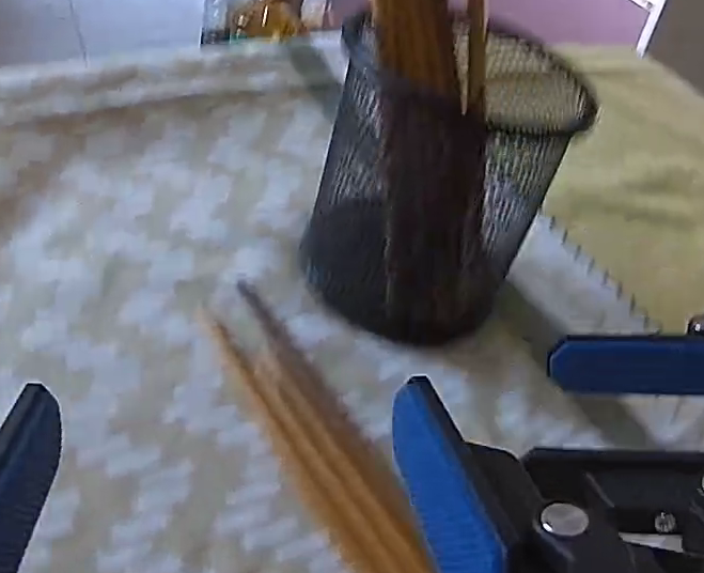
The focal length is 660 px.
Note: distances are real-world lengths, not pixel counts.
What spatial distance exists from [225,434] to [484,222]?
0.10 m

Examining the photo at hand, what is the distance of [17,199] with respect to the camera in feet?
0.77

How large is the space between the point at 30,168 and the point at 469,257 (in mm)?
179

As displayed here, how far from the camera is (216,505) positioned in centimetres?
17.8

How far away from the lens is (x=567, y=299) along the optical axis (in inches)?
10.95

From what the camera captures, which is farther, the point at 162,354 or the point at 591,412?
the point at 591,412

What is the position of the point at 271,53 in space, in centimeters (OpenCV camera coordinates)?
(-4.1, -12.6, 34.0)

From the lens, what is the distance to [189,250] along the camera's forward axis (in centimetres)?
24.5

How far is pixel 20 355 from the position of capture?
19.1 centimetres

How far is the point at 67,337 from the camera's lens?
0.20m

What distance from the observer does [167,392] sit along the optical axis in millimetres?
200

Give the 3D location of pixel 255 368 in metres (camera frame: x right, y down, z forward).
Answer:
(-0.031, 0.027, 0.215)

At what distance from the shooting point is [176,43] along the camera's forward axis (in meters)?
1.83

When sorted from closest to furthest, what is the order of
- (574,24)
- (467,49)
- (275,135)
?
(467,49) < (275,135) < (574,24)

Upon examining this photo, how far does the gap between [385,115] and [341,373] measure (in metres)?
0.09

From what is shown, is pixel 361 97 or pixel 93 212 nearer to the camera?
pixel 361 97

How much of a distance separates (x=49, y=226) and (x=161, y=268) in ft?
0.16

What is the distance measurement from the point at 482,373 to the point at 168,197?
143mm

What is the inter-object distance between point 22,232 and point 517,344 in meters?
0.20

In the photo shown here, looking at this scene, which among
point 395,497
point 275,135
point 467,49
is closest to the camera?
point 395,497

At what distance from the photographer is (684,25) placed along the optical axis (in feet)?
2.29

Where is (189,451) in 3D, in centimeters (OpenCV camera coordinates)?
(-4.7, 5.0, 18.8)

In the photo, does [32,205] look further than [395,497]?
Yes
